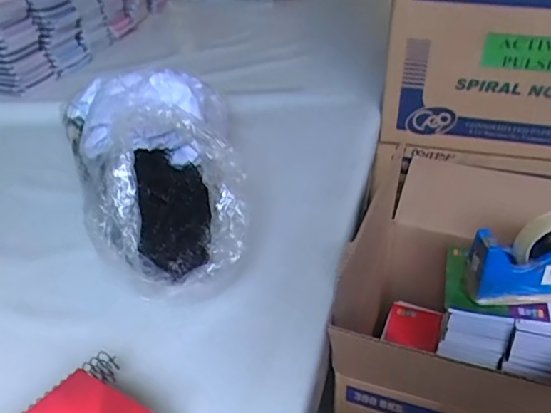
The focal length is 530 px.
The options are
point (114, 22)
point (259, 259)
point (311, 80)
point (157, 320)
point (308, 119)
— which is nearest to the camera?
point (157, 320)

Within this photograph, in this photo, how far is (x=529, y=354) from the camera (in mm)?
656

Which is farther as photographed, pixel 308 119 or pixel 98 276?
pixel 308 119

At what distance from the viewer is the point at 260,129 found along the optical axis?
2.465ft

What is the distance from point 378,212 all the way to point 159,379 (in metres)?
0.457

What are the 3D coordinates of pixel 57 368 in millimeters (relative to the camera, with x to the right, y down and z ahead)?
(-185, 138, 466)

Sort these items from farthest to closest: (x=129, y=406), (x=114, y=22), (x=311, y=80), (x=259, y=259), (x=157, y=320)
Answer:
(x=114, y=22) > (x=311, y=80) > (x=259, y=259) > (x=157, y=320) > (x=129, y=406)

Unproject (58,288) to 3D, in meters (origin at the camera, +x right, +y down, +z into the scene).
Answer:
(-0.209, 0.080, 0.529)

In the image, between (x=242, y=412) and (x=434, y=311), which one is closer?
(x=242, y=412)

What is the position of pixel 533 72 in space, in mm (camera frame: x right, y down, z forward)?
(365, -189, 731)

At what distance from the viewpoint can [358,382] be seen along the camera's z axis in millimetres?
586

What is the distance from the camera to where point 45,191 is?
0.700m

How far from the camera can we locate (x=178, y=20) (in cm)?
149.2

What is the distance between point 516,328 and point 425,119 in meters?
0.358

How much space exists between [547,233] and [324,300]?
308 mm

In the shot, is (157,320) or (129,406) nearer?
(129,406)

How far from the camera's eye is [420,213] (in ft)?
3.199

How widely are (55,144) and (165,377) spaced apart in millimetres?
480

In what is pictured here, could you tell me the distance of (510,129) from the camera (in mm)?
792

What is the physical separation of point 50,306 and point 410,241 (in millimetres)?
509

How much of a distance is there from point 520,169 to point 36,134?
29.90 inches

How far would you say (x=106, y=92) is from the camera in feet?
2.138

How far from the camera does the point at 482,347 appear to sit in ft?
2.284
